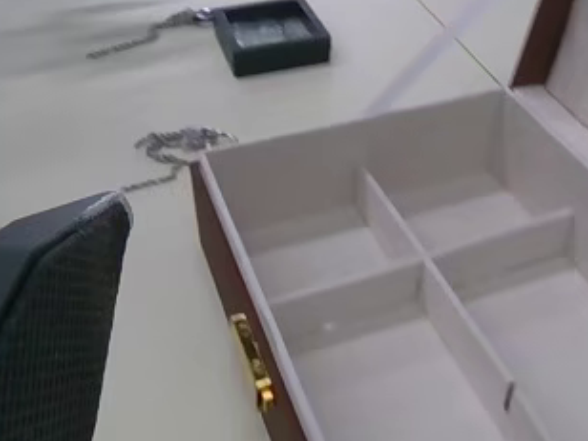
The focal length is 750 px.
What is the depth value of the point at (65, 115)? 46.3 cm
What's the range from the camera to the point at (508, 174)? 38.5 cm
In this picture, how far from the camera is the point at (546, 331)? 32.3 cm
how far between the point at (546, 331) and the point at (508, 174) 9.5 cm
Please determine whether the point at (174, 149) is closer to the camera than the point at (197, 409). No
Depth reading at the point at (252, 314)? 28.0 cm
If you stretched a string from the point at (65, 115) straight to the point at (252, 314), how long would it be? 24.3 cm
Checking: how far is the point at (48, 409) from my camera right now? 7.6 cm
